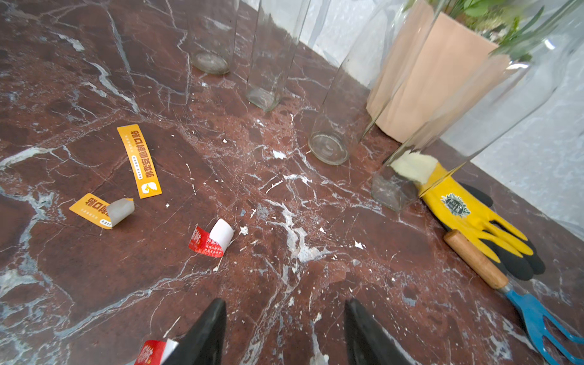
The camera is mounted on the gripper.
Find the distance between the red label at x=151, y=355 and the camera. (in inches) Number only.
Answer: 5.9
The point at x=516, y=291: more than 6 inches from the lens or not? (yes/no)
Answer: yes
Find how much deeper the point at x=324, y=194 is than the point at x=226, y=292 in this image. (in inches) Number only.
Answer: 4.3
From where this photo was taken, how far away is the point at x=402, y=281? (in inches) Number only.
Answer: 10.2
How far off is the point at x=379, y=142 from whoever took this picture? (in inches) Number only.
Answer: 16.7
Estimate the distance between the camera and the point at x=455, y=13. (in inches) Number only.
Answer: 14.2
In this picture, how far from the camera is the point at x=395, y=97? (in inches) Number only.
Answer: 15.5
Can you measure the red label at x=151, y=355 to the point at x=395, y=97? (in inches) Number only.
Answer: 18.1
